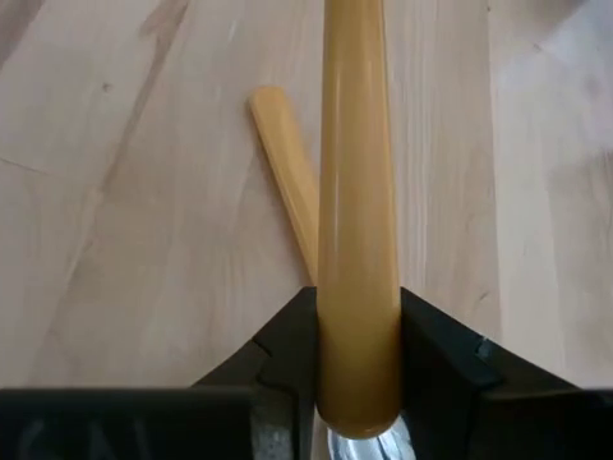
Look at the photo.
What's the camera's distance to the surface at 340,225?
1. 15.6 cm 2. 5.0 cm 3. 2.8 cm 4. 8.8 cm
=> 4.
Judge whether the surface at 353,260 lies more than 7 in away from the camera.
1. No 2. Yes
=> 1.
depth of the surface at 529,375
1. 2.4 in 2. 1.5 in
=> 1.
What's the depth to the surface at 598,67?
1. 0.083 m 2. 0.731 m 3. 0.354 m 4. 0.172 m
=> 3.
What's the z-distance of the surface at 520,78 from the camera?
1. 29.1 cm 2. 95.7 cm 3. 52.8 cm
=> 1.
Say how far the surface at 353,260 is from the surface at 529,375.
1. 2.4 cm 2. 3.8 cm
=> 2.
